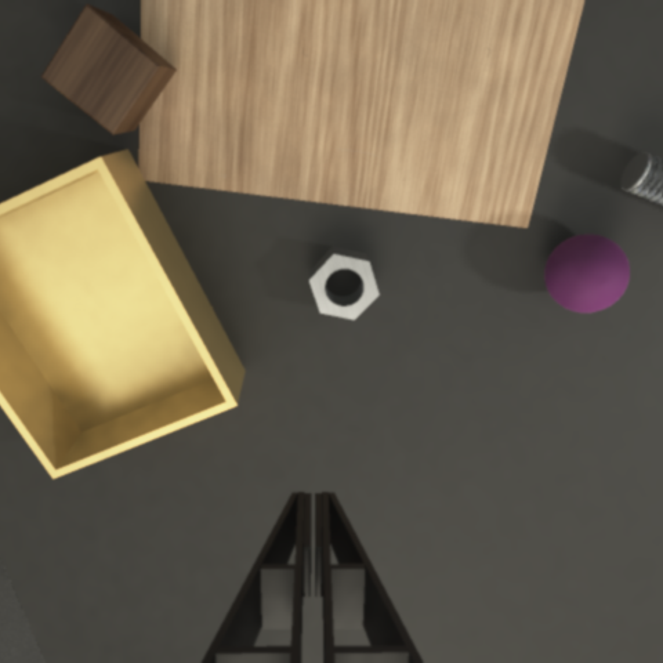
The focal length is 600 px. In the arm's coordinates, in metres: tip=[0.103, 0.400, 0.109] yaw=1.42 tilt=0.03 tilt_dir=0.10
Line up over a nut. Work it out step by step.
Nut: pixel (352, 300)
Where the gripper would land: (311, 307)
Offset right in the picture ≈ 0.021 m
Offset up in the picture ≈ 0.007 m
Picture right, in the arm's axes = (cos(yaw), sin(yaw)) = (cos(1.42), sin(1.42)) = (0.150, 0.989)
Picture up, in the arm's axes = (-sin(yaw), cos(yaw)) = (-0.989, 0.150)
Move = offset right × picture right + offset up × picture up = 0.021 × (0.150, 0.989) + 0.007 × (-0.989, 0.150) = (-0.004, 0.022) m
Target = tip + move = (0.103, 0.400) + (-0.004, 0.022) = (0.099, 0.422) m
Distance to move = √((-0.004)² + 0.022²) = 0.022 m
Lined up to begin with (within 0.02 m)? 0.022 ≥ 0.02, so no
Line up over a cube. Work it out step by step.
Cube: pixel (108, 71)
Where the gripper would land: (311, 307)
Offset right in the picture ≈ -0.085 m
Offset up in the picture ≈ 0.115 m
Picture right, in the arm's axes = (cos(yaw), sin(yaw)) = (cos(1.42), sin(1.42)) = (0.150, 0.989)
Picture up, in the arm's axes = (-sin(yaw), cos(yaw)) = (-0.989, 0.150)
Move = offset right × picture right + offset up × picture up = -0.085 × (0.150, 0.989) + 0.115 × (-0.989, 0.150) = (-0.126, -0.067) m
Target = tip + move = (0.103, 0.400) + (-0.126, -0.067) = (-0.023, 0.333) m
Distance to move = √((-0.126)² + (-0.067)²) = 0.143 m
Lined up to begin with (within 0.02 m)? 0.143 ≥ 0.02, so no
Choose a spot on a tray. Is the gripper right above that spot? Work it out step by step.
Tray: pixel (80, 315)
Where the gripper would land: (311, 307)
Offset right in the picture ≈ -0.125 m
Offset up in the picture ≈ -0.005 m
Picture right, in the arm's axes = (cos(yaw), sin(yaw)) = (cos(1.42), sin(1.42)) = (0.150, 0.989)
Picture up, in the arm's axes = (-sin(yaw), cos(yaw)) = (-0.989, 0.150)
Move = offset right × picture right + offset up × picture up = -0.125 × (0.150, 0.989) + (-0.005) × (-0.989, 0.150) = (-0.014, -0.124) m
Target = tip + move = (0.103, 0.400) + (-0.014, -0.124) = (0.089, 0.276) m
Distance to move = √((-0.014)² + (-0.124)²) = 0.125 m
Lined up (within 0.02 m)? 0.125 ≥ 0.02, so no
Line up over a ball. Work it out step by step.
Ball: pixel (587, 272)
Where the gripper would land: (311, 307)
Offset right in the picture ≈ 0.131 m
Offset up in the picture ≈ 0.030 m
Picture right, in the arm's axes = (cos(yaw), sin(yaw)) = (cos(1.42), sin(1.42)) = (0.150, 0.989)
Picture up, in the arm's axes = (-sin(yaw), cos(yaw)) = (-0.989, 0.150)
Move = offset right × picture right + offset up × picture up = 0.131 × (0.150, 0.989) + 0.030 × (-0.989, 0.150) = (-0.010, 0.134) m
Target = tip + move = (0.103, 0.400) + (-0.010, 0.134) = (0.093, 0.534) m
Distance to move = √((-0.010)² + 0.134²) = 0.134 m
Lined up to begin with (within 0.02 m)? 0.134 ≥ 0.02, so no
